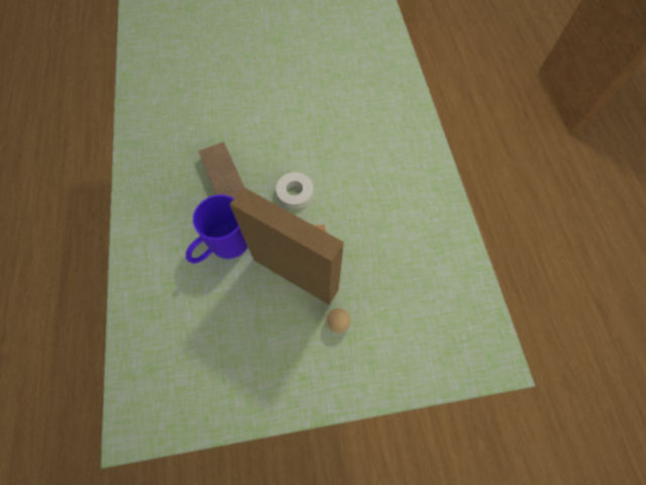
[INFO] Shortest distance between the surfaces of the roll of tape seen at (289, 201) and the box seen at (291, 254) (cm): 9.0 cm
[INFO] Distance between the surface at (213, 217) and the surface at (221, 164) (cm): 12.1 cm
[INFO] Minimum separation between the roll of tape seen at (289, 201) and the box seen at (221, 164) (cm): 5.3 cm
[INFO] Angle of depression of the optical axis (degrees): 66 degrees
